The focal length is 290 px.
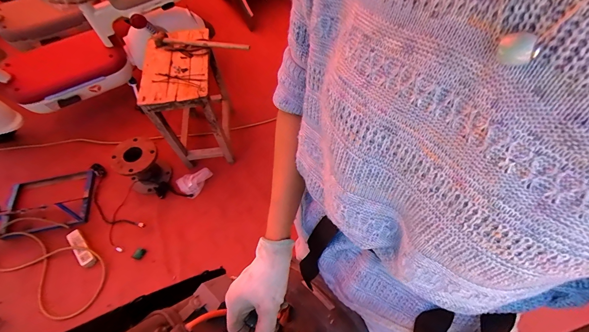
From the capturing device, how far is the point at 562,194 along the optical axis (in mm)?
132

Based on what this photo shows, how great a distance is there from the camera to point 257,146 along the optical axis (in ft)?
4.835

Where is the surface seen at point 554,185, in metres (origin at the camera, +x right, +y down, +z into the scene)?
(0.120, 0.009, 0.133)

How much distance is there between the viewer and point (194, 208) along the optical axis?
134.2 centimetres

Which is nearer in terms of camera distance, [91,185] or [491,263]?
[491,263]

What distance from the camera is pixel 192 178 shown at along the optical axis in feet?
4.515

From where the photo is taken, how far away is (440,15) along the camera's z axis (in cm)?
14.0

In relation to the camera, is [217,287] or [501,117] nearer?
[501,117]

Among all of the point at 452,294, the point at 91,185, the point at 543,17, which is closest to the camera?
the point at 543,17

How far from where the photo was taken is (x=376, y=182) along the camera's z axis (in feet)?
0.706

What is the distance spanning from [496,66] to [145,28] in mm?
1670

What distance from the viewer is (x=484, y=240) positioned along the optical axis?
0.164 metres

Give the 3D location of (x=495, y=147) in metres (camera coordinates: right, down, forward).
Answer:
(0.098, -0.009, 0.140)

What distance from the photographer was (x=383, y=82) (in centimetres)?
17.4

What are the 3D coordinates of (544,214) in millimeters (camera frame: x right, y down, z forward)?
(121, 24, 140)

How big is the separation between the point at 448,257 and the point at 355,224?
7.4cm

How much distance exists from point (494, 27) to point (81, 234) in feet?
5.370

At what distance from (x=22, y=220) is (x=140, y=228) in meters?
0.579

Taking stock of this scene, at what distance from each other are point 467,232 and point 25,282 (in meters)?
1.697

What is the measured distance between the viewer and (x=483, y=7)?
0.125m

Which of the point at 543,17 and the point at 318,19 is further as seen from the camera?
the point at 318,19

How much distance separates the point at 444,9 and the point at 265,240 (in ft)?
0.943

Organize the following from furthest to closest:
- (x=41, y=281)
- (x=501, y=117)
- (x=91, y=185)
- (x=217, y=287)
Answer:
(x=91, y=185), (x=41, y=281), (x=217, y=287), (x=501, y=117)
